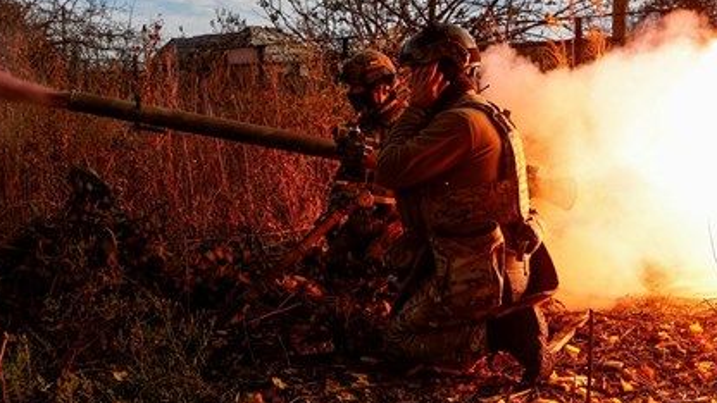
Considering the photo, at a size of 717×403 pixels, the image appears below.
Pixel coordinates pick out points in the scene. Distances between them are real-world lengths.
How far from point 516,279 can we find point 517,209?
1.45 feet

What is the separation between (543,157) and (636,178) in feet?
3.36

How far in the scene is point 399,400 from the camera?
4484mm

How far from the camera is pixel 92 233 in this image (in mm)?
5096

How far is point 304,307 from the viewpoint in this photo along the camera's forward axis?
5.27 m

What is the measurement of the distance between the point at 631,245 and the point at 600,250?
1.45ft

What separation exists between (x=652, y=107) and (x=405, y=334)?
16.1 feet

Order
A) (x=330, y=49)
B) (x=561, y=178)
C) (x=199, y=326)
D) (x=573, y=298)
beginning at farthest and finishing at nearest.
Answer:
(x=330, y=49) > (x=573, y=298) > (x=561, y=178) > (x=199, y=326)

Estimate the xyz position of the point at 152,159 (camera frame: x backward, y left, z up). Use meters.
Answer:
(-8.22, 2.07, 0.43)

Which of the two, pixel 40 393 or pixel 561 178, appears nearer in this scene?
pixel 40 393

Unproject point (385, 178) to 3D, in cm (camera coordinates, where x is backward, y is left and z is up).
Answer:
(-461, -15, 13)

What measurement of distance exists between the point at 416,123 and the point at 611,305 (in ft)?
10.6

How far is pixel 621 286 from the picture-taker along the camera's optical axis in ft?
25.4

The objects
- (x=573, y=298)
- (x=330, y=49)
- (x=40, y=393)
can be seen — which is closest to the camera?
(x=40, y=393)

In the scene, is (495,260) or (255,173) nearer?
(495,260)

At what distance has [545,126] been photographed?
8235 mm

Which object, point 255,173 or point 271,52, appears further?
point 271,52

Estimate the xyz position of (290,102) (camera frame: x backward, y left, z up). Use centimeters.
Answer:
(-974, 81, 118)

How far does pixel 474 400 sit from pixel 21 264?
2778 mm

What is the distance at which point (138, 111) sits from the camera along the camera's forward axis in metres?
5.85

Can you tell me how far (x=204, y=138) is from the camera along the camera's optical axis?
8.71 metres

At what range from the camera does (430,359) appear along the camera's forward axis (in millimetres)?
4765

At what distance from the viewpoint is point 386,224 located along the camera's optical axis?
573 cm
